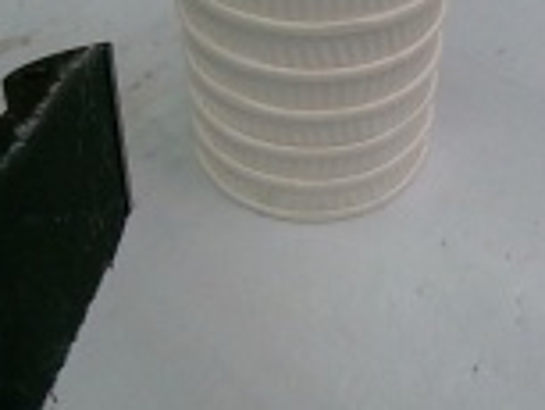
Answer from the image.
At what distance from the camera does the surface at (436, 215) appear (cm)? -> 24.2cm
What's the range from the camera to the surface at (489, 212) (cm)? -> 24.3cm
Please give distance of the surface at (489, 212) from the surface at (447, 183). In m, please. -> 0.017m
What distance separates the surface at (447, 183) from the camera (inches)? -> 9.9in
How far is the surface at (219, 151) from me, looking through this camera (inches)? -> 9.4in
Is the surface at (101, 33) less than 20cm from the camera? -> No
